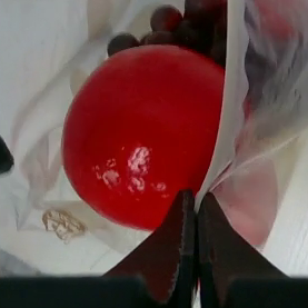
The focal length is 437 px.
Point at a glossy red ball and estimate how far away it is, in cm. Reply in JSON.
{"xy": [138, 136], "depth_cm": 16.4}
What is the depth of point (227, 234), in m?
0.101
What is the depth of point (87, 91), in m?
0.184
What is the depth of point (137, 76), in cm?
17.5
